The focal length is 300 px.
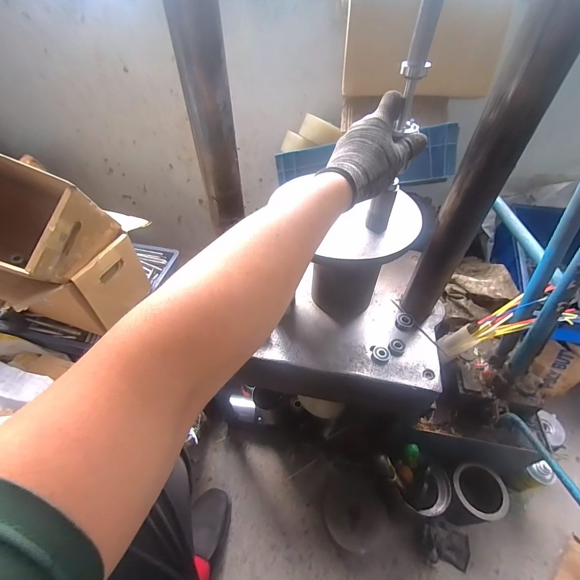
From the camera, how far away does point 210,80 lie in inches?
15.23

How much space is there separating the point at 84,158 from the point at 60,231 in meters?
0.78

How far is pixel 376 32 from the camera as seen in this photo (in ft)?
2.02

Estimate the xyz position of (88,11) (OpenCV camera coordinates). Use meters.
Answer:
(-0.561, -0.775, 0.828)

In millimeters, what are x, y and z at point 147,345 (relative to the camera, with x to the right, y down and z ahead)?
(-84, 33, 176)

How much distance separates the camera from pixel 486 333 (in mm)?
577

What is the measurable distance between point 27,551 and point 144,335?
0.10 m

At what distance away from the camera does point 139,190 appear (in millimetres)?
1222

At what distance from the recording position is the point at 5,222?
725 mm

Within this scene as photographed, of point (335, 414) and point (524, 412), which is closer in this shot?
point (524, 412)

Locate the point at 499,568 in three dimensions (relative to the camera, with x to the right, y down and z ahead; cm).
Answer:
(48.3, 64.1, 68.4)

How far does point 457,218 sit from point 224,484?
836 millimetres

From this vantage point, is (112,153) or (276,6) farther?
(112,153)

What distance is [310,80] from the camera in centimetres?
87.0

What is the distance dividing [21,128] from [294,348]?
51.06 inches

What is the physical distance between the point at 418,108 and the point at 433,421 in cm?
72.2

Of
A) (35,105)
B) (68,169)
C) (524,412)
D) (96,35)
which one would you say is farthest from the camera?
(68,169)

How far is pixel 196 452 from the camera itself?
0.82 m

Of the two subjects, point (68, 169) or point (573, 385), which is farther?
point (68, 169)

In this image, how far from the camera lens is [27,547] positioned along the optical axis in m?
0.13

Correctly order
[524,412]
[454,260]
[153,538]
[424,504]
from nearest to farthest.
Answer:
1. [153,538]
2. [454,260]
3. [524,412]
4. [424,504]

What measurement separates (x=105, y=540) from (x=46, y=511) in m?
0.04

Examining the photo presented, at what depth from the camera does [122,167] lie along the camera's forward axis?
3.799 feet
